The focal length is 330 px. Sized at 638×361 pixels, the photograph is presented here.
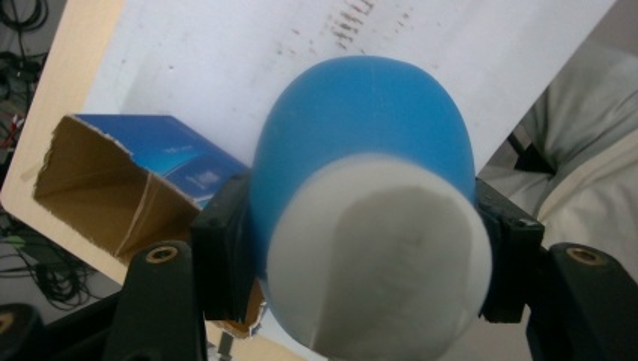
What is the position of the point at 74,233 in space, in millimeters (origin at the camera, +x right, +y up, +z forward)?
(-404, -88, 534)

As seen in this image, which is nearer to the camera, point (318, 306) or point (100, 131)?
point (318, 306)

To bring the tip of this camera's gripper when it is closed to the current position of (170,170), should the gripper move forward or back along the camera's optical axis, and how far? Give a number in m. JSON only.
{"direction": "forward", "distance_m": 0.195}

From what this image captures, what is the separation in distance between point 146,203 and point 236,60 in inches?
8.50

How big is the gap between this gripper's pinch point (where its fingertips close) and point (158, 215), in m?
0.300

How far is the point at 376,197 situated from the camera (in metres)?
0.062

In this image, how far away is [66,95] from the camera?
18.42 inches

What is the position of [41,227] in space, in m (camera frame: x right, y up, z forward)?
(-0.464, -0.078, 0.540)

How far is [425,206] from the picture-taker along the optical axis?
6.2 cm

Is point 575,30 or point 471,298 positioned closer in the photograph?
point 471,298

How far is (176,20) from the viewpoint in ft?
1.365

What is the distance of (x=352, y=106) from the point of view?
0.080 meters

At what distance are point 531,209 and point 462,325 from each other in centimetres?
56.9

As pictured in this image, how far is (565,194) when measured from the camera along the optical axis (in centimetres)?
49.1

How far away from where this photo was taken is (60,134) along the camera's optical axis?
0.304 m

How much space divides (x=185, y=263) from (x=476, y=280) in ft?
0.196

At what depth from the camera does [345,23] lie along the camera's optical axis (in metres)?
0.392

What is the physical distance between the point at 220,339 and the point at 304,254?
0.556 metres

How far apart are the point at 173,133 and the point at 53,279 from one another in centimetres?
144.6

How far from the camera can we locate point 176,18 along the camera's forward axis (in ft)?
1.364

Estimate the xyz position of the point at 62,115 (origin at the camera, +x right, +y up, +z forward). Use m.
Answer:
(-0.377, 0.097, 0.476)

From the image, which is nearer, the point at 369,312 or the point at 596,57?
the point at 369,312

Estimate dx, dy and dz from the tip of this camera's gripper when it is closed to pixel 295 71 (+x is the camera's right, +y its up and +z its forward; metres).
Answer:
(-0.039, 0.146, 0.298)

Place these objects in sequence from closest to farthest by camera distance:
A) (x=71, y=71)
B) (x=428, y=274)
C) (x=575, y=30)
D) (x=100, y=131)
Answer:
(x=428, y=274) < (x=100, y=131) < (x=575, y=30) < (x=71, y=71)

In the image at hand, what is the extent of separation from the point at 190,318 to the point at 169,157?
1.015ft

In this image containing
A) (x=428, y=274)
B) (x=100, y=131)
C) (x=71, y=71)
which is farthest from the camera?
(x=71, y=71)

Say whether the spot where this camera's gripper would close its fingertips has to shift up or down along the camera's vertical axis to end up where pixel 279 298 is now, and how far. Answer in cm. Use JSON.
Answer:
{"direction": "down", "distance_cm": 1.7}
